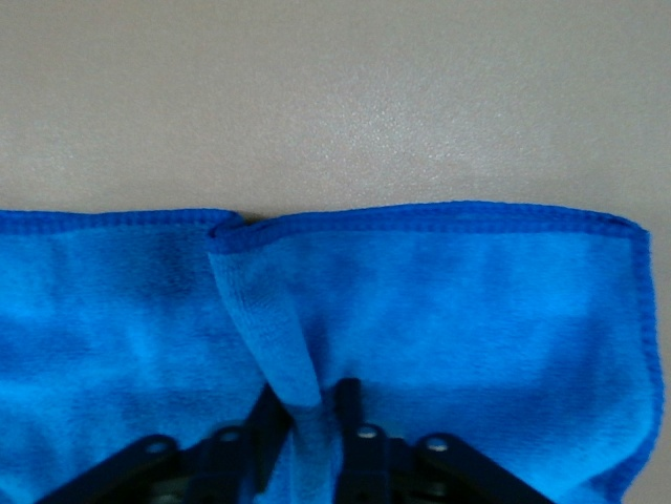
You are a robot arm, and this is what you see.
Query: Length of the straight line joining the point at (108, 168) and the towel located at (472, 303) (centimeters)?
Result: roughly 13.8 cm
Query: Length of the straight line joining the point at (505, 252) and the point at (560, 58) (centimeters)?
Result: roughly 7.0 cm
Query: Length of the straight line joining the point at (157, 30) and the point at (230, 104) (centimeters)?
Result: roughly 3.4 cm
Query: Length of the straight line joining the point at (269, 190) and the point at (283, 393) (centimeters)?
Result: roughly 7.0 cm
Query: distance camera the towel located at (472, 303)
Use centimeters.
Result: 14.4 cm or so.
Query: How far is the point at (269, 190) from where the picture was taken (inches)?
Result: Approximately 5.7 in.
